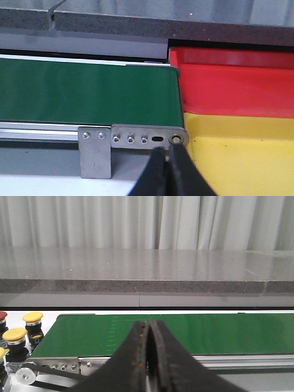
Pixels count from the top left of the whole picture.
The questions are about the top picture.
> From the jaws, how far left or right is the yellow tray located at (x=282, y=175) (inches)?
right by 5.2
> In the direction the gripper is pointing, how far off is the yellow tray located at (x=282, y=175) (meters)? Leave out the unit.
0.209
